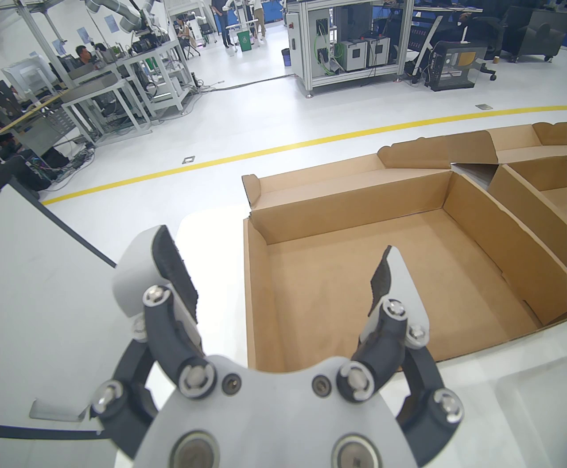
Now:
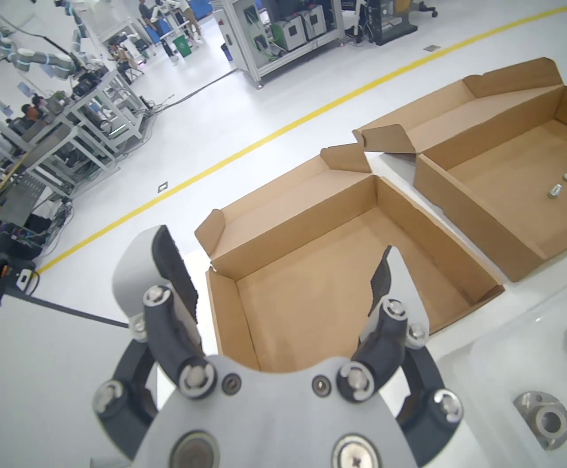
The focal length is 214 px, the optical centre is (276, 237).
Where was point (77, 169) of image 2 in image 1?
[110, 121]
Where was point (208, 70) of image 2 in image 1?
[262, 69]
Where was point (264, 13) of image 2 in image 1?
[333, 31]
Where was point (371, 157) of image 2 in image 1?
hidden
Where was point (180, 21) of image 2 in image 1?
[249, 18]
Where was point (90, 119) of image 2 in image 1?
[138, 78]
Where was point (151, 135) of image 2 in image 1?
[191, 110]
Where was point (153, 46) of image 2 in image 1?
[216, 34]
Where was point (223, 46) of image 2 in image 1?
[284, 50]
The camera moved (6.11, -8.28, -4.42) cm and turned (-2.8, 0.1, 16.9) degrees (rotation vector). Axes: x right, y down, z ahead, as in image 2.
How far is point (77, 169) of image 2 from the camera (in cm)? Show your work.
In image 1: (110, 121)
Lens distortion: too large to triangulate
Depth ≈ 339.5 cm
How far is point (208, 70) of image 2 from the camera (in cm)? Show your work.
In image 1: (262, 69)
Lens distortion: too large to triangulate
Depth ≈ 393.1 cm
